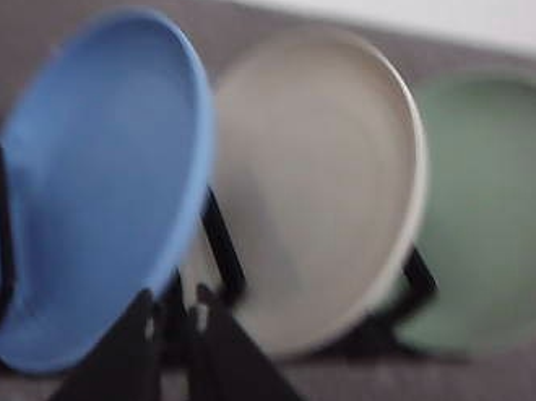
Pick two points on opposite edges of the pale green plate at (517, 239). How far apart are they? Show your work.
Actual span ~ 18.2 cm
Edges: (503, 347), (524, 75)
Apparent span = sqrt((524 - 503)**2 + (347 - 75)**2) = 273 px
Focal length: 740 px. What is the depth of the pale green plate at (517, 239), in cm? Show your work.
Distance from the camera = focal length * actual span / apparent span = 740 * 18.2 / 273 = 49.3 cm
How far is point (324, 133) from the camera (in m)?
0.465
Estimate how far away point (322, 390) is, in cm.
48.3
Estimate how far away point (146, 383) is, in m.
0.095
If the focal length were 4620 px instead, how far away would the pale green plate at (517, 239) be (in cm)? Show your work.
Distance from the camera = focal length * actual span / apparent span = 4620 * 18.2 / 273 = 308.0 cm
